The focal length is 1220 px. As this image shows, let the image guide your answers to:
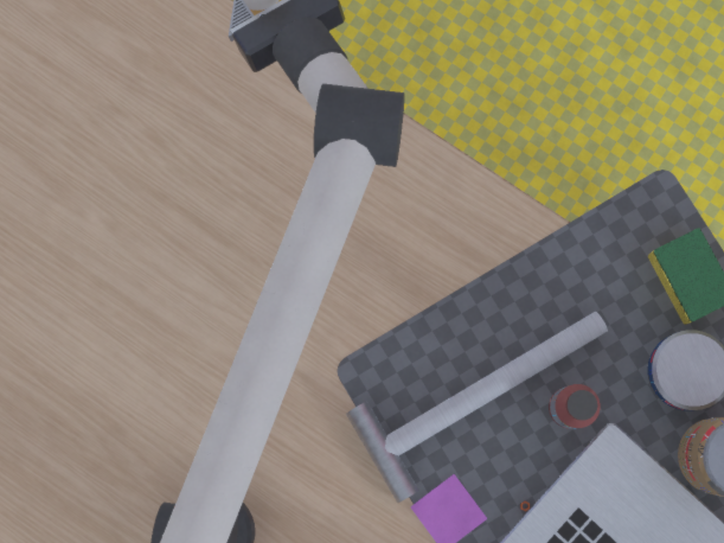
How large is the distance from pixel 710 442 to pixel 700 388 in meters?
0.105

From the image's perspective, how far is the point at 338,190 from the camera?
104.7cm

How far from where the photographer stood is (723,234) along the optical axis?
2.162 metres

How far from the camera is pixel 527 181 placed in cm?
219.2

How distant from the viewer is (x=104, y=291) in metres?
1.360

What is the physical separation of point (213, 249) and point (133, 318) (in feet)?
0.382

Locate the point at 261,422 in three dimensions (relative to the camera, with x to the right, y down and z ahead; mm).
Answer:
(-84, 126, 1016)

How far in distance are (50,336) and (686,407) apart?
69.5 centimetres

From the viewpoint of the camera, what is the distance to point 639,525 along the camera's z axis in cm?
128.4

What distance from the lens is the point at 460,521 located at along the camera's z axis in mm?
1303

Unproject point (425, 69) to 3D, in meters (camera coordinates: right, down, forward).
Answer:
(0.117, -0.370, 2.230)

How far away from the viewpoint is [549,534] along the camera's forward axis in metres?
1.288

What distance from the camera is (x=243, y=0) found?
1183 mm

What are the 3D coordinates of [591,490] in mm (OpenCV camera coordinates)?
(244, 232, 1292)

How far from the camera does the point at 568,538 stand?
1285 mm
